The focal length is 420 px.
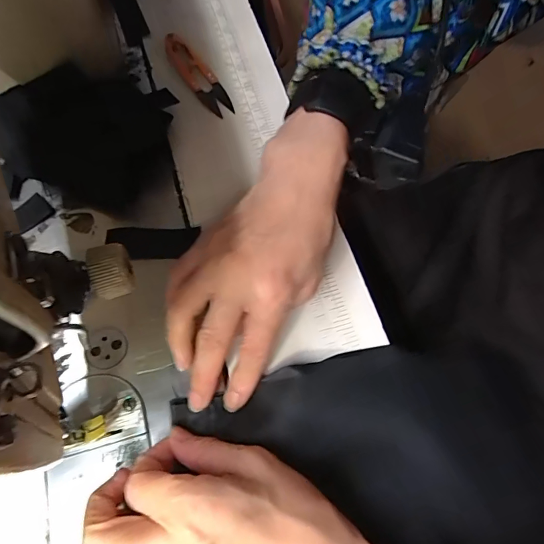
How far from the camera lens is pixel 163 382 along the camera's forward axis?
0.272m

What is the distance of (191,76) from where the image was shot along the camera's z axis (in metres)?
0.368

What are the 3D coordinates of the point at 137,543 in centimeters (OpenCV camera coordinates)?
(-6.2, 12.6, 19.3)

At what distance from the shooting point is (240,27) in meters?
0.400

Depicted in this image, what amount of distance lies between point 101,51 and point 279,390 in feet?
1.113

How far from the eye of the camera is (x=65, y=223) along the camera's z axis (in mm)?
318

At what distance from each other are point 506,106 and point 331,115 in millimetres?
440

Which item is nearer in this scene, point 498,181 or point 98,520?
point 98,520

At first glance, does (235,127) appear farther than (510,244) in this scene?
No

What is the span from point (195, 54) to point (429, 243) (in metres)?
0.321

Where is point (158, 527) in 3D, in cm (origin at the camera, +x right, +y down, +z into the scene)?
(-5.4, 12.1, 19.7)

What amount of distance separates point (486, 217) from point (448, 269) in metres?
0.069

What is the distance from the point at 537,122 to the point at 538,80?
0.185 ft

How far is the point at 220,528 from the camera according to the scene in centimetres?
18.7

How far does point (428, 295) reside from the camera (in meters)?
0.479

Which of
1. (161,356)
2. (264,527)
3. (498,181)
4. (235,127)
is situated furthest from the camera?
(498,181)

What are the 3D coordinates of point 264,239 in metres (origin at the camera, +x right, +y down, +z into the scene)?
(-0.004, -0.019, 0.238)

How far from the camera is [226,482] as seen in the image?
0.657ft

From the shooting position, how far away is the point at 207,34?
392mm

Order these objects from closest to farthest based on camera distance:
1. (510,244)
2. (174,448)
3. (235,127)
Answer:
(174,448) < (235,127) < (510,244)

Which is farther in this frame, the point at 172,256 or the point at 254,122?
the point at 254,122

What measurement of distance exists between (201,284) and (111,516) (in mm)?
127

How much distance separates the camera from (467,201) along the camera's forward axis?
472 millimetres
